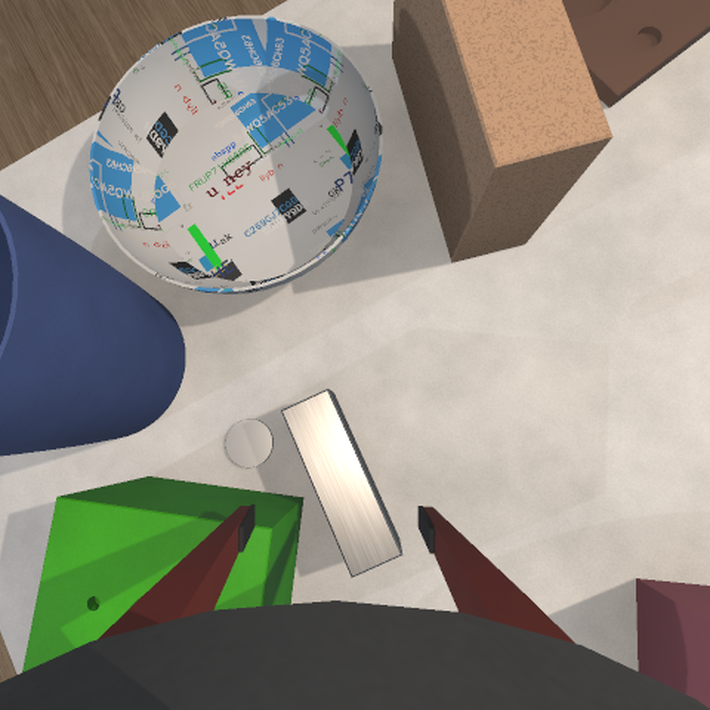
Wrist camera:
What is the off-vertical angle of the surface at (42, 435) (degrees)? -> 2
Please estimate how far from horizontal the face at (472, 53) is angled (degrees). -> 0
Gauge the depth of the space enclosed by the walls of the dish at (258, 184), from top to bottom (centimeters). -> 3
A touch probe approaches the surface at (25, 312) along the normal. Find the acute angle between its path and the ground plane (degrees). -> 0
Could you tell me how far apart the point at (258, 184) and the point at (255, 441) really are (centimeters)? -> 13
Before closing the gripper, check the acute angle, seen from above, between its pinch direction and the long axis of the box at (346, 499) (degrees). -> 65
